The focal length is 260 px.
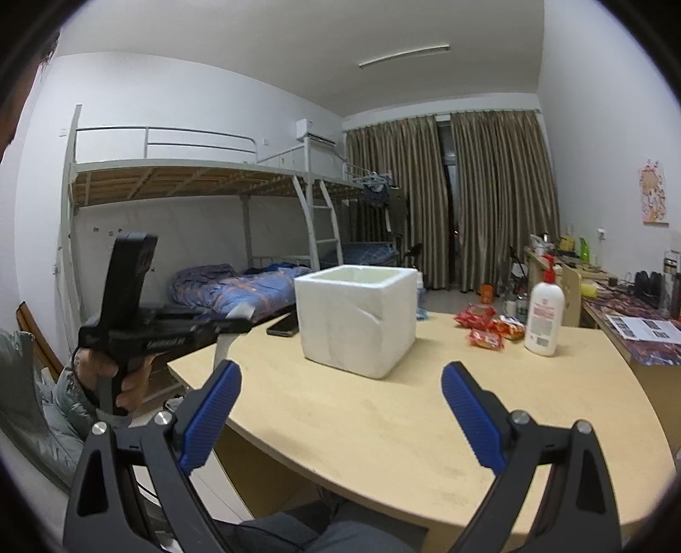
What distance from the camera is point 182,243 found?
214.8cm

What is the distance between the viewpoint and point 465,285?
11.513ft

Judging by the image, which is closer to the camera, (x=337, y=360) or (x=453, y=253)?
(x=337, y=360)

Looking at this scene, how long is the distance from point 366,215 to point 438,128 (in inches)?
74.97

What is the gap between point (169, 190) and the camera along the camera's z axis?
1751mm

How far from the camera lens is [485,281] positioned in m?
3.306

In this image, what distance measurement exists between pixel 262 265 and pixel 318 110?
2.754m

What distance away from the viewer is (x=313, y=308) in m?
0.455

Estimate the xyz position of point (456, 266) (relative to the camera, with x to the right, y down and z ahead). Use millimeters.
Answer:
(1790, -362, 3763)

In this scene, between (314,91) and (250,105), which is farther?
(314,91)

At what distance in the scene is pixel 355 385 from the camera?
1.335 feet

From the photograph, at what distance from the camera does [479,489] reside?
7.01 inches

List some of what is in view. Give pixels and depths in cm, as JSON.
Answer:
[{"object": "table", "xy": [383, 426], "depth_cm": 30.5}, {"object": "box", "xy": [358, 317], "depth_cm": 40.6}, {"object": "bunk bed", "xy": [192, 192], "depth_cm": 203.6}, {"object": "strip", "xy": [224, 345], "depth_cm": 24.8}]

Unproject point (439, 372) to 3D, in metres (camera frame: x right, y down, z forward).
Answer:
(0.170, 0.143, 0.416)

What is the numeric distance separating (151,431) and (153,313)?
19.3 cm

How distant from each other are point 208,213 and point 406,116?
10.818 ft

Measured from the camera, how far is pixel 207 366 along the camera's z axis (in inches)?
18.78

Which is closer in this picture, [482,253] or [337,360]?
[337,360]
